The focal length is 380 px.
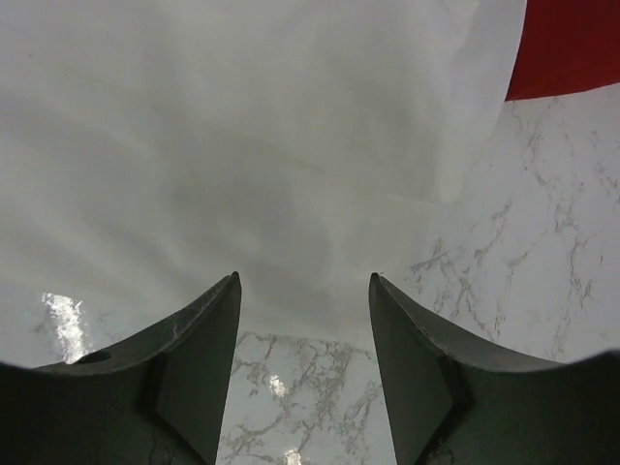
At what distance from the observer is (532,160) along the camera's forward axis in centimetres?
22.6

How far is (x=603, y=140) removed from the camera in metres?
0.24

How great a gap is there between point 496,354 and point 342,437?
16.3 cm

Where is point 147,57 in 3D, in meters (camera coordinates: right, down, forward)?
(-0.068, -0.075, 0.159)

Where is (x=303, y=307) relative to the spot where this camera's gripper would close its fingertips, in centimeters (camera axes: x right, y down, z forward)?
(0.0, 1.7, 4.4)

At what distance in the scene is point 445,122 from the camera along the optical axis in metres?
0.20

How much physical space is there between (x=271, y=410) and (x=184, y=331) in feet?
0.41

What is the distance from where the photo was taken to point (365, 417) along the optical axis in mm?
212

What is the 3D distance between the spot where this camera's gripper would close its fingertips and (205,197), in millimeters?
63

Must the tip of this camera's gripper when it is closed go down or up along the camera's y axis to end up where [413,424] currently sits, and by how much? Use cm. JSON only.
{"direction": "down", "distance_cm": 2.5}

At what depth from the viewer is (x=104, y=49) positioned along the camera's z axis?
154 millimetres

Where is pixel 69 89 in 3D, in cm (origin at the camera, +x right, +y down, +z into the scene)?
(-9.7, -5.8, 15.2)

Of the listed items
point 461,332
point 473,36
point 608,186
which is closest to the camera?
point 461,332

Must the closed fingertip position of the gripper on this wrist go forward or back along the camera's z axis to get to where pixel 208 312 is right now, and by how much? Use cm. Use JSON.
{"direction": "back", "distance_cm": 4.4}

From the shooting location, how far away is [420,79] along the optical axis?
19.8 cm

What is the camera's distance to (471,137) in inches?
8.13

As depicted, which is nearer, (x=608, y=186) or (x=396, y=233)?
(x=396, y=233)

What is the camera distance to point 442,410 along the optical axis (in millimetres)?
70

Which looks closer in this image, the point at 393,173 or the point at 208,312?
the point at 208,312

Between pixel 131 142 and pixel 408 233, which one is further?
pixel 408 233

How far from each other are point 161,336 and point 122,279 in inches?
3.60

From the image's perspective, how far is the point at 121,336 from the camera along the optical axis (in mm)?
169

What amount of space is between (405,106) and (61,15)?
157mm

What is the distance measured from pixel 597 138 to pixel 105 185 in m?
0.28

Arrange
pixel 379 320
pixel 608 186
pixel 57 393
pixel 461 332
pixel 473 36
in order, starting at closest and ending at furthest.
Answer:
pixel 57 393
pixel 461 332
pixel 379 320
pixel 473 36
pixel 608 186

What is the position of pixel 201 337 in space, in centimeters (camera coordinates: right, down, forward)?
(-2.8, 2.7, 9.8)

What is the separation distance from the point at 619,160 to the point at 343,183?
19.7 cm
